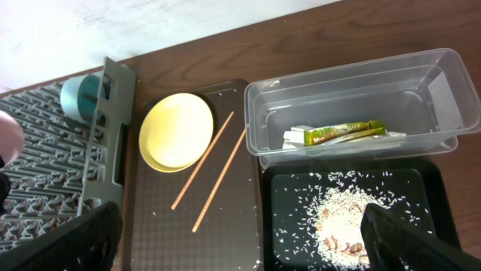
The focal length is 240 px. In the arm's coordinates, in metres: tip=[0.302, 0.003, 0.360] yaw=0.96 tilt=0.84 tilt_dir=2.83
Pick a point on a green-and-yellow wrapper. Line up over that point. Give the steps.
Green-and-yellow wrapper: pixel (321, 135)
Where the gripper would land: (304, 228)
Error right in the image ~ 0.043 m
Error up in the image ~ 0.152 m
Image right, in the arm's axes = (cos(yaw), sin(yaw)) = (cos(0.96), sin(0.96)) = (0.574, 0.819)
Image up, in the arm's axes = (-sin(yaw), cos(yaw)) = (-0.819, 0.574)
Move = error right * image right + error up * image up = 0.043 * (0.574, 0.819) + 0.152 * (-0.819, 0.574) = (-0.100, 0.122) m
Target = tip + move = (0.302, 0.003) + (-0.100, 0.122) = (0.202, 0.125) m
Length of the move = sqrt((-0.100)**2 + 0.122**2) = 0.158 m
Lined up before moving (within 0.02 m)? 0.158 >= 0.02, so no
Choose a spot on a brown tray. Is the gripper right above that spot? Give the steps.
Brown tray: pixel (222, 248)
Where the gripper would land: (304, 228)
Error right in the image ~ -0.148 m
Error up in the image ~ -0.036 m
Image right, in the arm's axes = (cos(yaw), sin(yaw)) = (cos(0.96), sin(0.96)) = (0.574, 0.819)
Image up, in the arm's axes = (-sin(yaw), cos(yaw)) = (-0.819, 0.574)
Move = error right * image right + error up * image up = -0.148 * (0.574, 0.819) + (-0.036) * (-0.819, 0.574) = (-0.055, -0.142) m
Target = tip + move = (0.302, 0.003) + (-0.055, -0.142) = (0.247, -0.139) m
Length of the move = sqrt((-0.055)**2 + (-0.142)**2) = 0.152 m
Lined up (within 0.02 m)? 0.152 >= 0.02, so no
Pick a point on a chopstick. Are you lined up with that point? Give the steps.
Chopstick: pixel (221, 130)
Where the gripper would land: (304, 228)
Error right in the image ~ -0.158 m
Error up in the image ~ 0.197 m
Image right, in the arm's axes = (cos(yaw), sin(yaw)) = (cos(0.96), sin(0.96)) = (0.574, 0.819)
Image up, in the arm's axes = (-sin(yaw), cos(yaw)) = (-0.819, 0.574)
Move = error right * image right + error up * image up = -0.158 * (0.574, 0.819) + 0.197 * (-0.819, 0.574) = (-0.252, -0.016) m
Target = tip + move = (0.302, 0.003) + (-0.252, -0.016) = (0.050, -0.013) m
Length of the move = sqrt((-0.252)**2 + (-0.016)**2) = 0.253 m
Lined up (within 0.02 m)? 0.253 >= 0.02, so no
